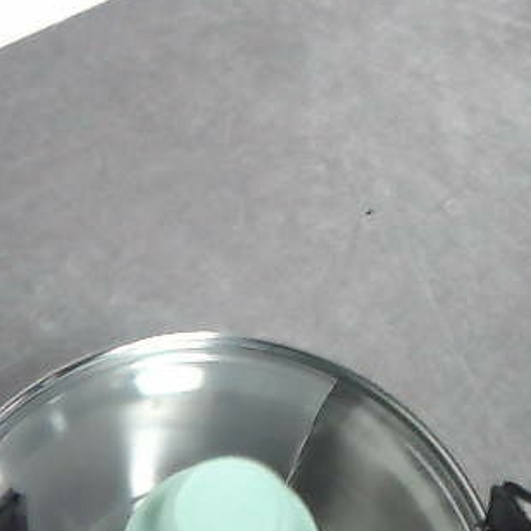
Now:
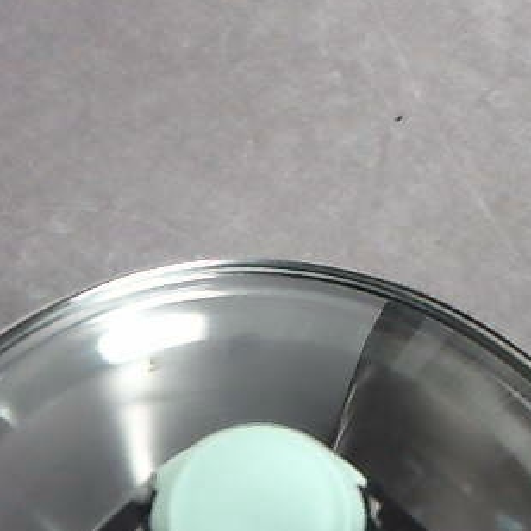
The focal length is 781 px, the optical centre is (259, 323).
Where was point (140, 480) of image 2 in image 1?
[149, 487]
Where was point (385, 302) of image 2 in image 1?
[337, 381]
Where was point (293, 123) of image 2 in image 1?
[280, 205]
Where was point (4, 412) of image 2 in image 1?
[57, 426]
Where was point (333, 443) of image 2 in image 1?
[293, 476]
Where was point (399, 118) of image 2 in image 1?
[369, 212]
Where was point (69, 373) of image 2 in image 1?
[99, 403]
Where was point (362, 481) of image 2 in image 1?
moved
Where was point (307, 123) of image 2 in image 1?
[292, 206]
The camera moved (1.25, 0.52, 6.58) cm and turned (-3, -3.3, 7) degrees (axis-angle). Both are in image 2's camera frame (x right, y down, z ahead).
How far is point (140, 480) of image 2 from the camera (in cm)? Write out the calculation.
Match in image 1: (149, 487)
Lens distortion: small
With the camera's turn undone = (149, 487) rotated by (3, 3.3, -7) degrees = (213, 453)
Shift in x = 213 - 140 = 73 px
Pixels from centre = 213 - 259 = -46 px
Depth = (focal length * move right - pixels from centre * move ahead) / shift = (781 * 1.25 - (-46) * 6.58) / 73 = (976.25 - (-302.68)) / 73 = 1278.93 / 73 = 17.5 cm
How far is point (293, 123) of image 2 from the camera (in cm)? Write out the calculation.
Match in image 1: (280, 205)
Lens distortion: small
With the camera's turn undone = (280, 205) rotated by (3, 3.3, -7) degrees = (308, 158)
Shift in y = 158 - 123 = 35 px
Pixels from centre = 158 - 323 = -165 px
Depth = (focal length * move down - pixels from centre * move ahead) / shift = (781 * 0.52 - (-165) * 6.58) / 35 = (406.12 - (-1085.7)) / 35 = 1491.82 / 35 = 42.6 cm
